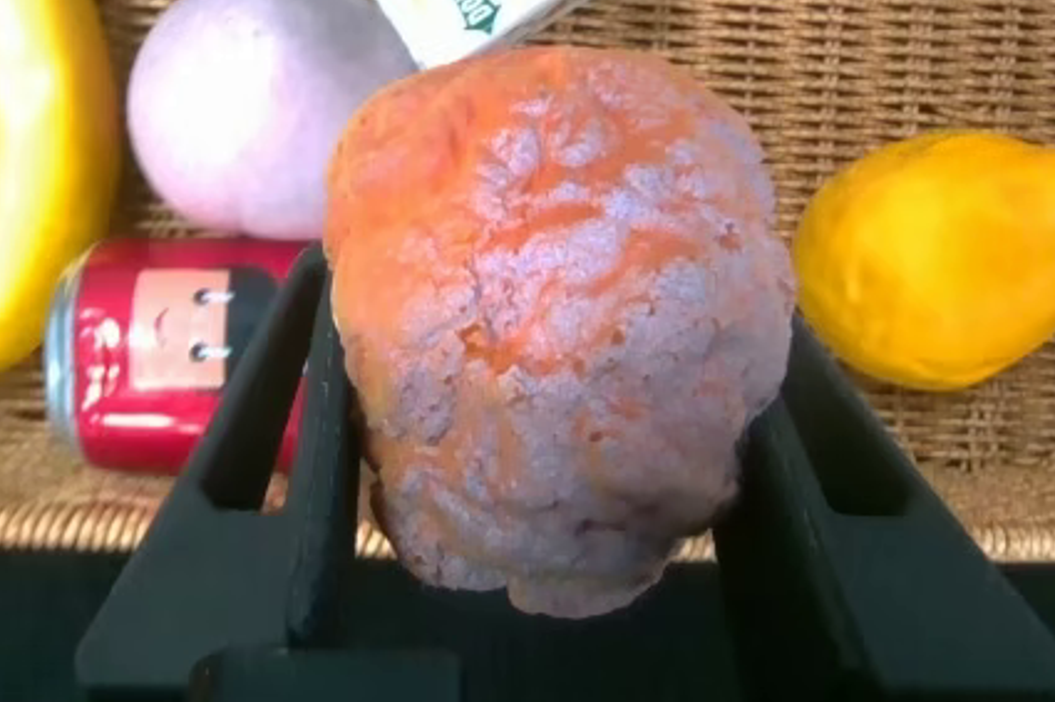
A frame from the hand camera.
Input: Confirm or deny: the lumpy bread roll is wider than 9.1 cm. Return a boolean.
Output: False
